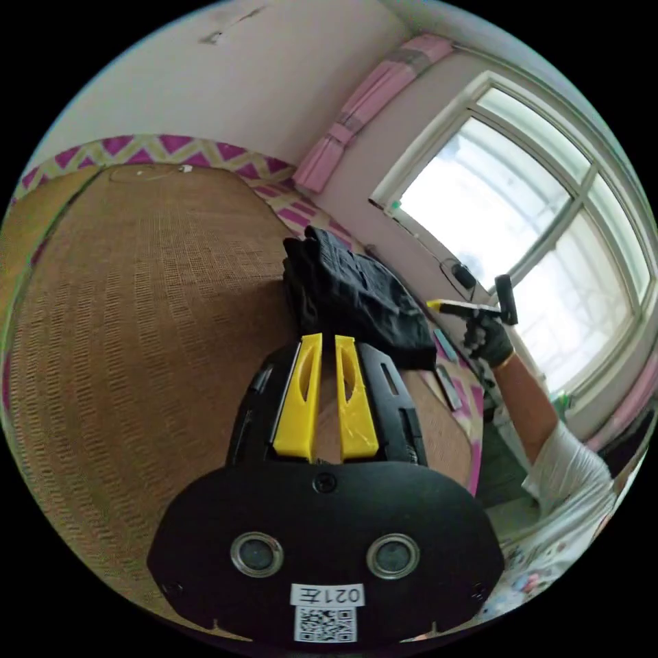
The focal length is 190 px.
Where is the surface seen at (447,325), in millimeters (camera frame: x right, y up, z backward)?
(714, 53, -1081)

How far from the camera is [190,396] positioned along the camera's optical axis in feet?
0.72

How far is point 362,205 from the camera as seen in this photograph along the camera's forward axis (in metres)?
1.20

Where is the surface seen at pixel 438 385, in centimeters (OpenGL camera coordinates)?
(37.9, -18.1, -61.8)

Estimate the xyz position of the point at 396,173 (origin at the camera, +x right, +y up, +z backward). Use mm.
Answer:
(456, 1130, -1044)

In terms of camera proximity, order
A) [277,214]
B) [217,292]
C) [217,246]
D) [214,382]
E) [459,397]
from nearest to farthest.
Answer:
1. [214,382]
2. [217,292]
3. [217,246]
4. [459,397]
5. [277,214]

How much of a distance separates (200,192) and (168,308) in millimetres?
710

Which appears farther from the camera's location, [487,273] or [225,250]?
[487,273]

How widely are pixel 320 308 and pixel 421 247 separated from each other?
1.06 meters

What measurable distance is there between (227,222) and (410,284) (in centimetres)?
106.2

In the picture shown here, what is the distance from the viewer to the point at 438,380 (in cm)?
64.0

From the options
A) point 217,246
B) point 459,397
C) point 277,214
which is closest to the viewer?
point 217,246

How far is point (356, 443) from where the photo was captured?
6.4cm

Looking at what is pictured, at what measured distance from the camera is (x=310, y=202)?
4.412ft

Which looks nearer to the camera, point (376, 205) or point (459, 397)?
point (459, 397)

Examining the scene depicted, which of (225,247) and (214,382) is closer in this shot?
(214,382)

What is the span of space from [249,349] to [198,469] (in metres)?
0.21

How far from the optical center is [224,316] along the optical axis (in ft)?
1.10

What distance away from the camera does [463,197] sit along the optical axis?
0.92m

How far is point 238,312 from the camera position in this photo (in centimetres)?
35.9

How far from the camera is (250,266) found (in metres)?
0.47

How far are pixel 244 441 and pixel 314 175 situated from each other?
5.583 ft

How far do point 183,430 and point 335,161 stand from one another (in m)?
1.75
